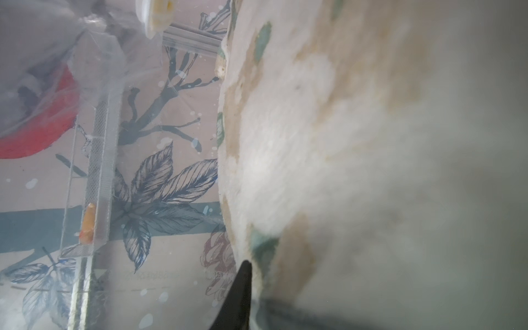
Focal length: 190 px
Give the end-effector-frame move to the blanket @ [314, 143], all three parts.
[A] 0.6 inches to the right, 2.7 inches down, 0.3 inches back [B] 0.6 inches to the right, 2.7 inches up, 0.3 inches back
B
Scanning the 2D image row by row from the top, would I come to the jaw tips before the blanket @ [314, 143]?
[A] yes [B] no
B
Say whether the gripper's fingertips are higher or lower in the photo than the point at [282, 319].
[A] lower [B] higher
B
